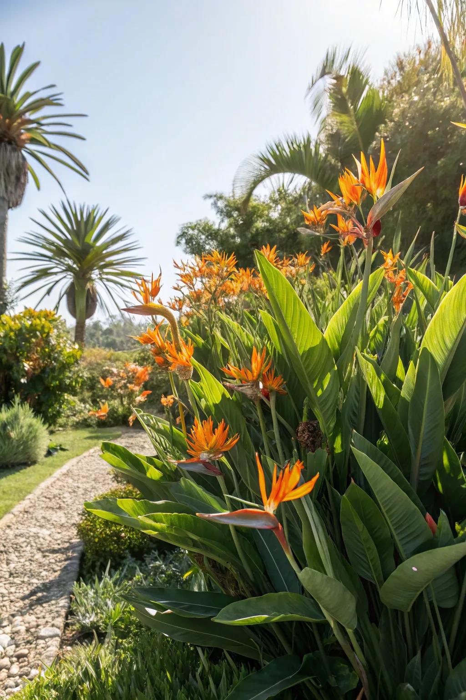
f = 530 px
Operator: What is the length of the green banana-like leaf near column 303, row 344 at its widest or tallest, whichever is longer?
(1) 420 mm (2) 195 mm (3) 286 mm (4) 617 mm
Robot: 1
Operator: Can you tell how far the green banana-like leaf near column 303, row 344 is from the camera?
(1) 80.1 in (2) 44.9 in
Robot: 2
